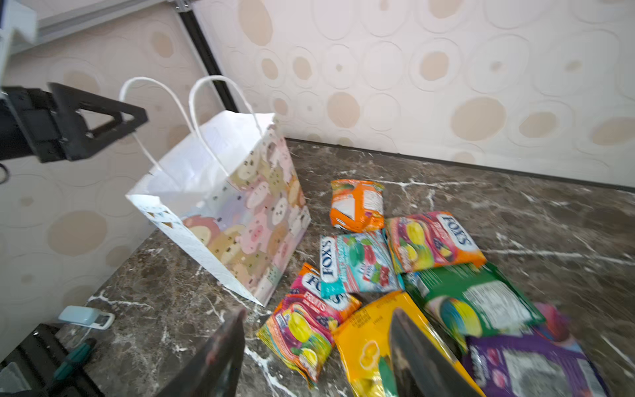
Gripper needs to face the big yellow packet at (x=360, y=335). What's the shift across and up/down? (in meters) Just the number. Positive means right and up.
[+0.067, -0.233]
Gripper needs to face the purple packet at (x=532, y=363). What's the shift across and up/down? (in meters) Just the number. Positive means right and up.
[+0.283, -0.225]
On which side, left or right, of the fingers is the orange packet at (x=358, y=200)?
right
What is the distance that the fingertips are from the green packet at (x=466, y=295)? (in meters) Just the number.
0.347
What is the depth gap between the gripper fingertips and the orange packet at (x=358, y=200), along the approach direction only? (in meters) Just the number.
0.381
